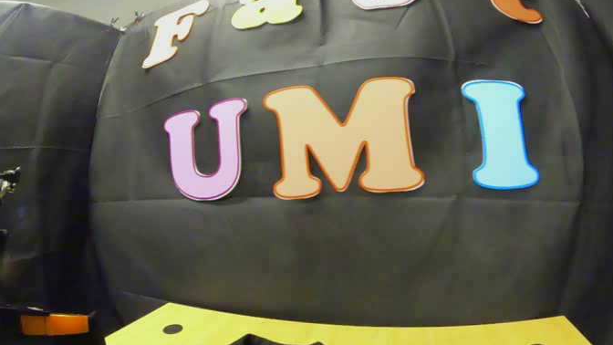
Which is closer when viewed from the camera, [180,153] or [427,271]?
[427,271]

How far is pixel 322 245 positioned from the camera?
28.04 inches

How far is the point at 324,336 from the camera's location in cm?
57.8

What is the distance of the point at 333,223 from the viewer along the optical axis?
2.333 feet

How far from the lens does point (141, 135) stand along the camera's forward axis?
0.935 metres

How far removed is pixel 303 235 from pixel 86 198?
3.022ft

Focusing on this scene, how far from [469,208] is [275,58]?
0.671 metres

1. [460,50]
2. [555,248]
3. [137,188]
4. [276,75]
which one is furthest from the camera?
[137,188]

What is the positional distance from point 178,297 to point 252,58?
0.871 meters

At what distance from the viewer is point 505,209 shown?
58.8cm

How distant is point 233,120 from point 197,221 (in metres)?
0.343

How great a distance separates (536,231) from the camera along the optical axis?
55.4 centimetres

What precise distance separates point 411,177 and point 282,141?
1.088 feet

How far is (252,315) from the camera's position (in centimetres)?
75.2

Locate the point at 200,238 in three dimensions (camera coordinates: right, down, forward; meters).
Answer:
(-0.312, 0.205, 0.822)

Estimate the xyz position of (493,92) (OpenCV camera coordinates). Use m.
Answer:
(0.445, -0.259, 0.626)

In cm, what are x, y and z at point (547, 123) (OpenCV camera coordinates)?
(58.9, -19.4, 57.5)

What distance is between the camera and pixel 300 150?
0.751 metres

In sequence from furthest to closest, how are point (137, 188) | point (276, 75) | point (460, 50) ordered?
point (137, 188)
point (276, 75)
point (460, 50)

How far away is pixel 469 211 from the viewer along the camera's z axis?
61.6cm

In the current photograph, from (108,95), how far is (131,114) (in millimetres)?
240

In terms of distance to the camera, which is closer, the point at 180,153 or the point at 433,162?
the point at 433,162
